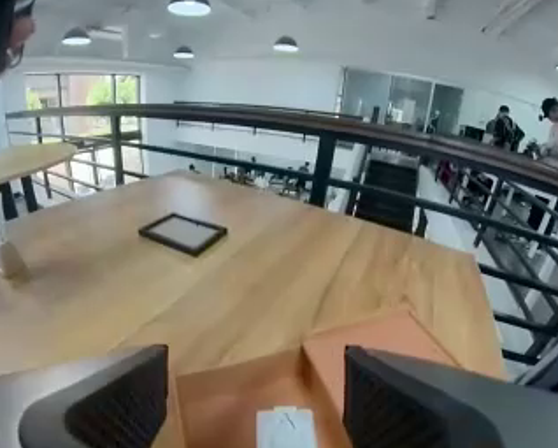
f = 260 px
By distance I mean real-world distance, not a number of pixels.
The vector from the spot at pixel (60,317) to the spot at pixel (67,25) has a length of 681.3 centimetres.
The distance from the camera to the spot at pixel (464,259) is 56.4 centimetres.
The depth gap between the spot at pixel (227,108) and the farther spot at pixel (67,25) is 265.9 centimetres.
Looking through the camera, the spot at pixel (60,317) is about 27.5 centimetres away.
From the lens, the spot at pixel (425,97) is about 621.3 centimetres away.
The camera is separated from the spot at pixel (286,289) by 40.9 centimetres.
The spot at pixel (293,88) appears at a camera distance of 667.0 centimetres.
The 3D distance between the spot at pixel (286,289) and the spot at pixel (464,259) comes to 45.0 centimetres.
